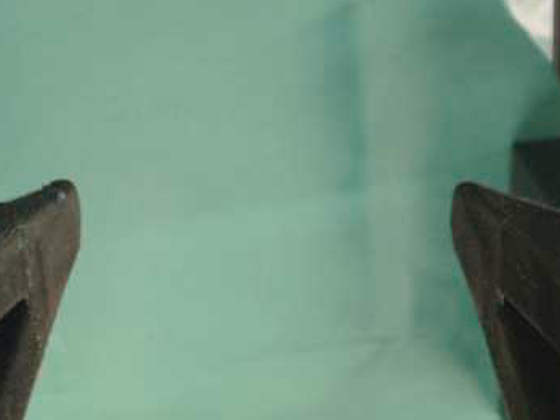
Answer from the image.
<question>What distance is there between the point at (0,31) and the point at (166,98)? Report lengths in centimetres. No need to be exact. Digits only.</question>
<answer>7</answer>
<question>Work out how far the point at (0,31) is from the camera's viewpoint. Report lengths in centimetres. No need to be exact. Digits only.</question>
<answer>37</answer>
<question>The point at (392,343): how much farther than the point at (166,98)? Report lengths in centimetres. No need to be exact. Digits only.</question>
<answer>7</answer>
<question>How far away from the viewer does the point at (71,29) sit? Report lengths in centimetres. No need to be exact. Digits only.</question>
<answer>37</answer>
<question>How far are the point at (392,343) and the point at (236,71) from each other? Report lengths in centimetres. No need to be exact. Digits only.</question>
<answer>15</answer>
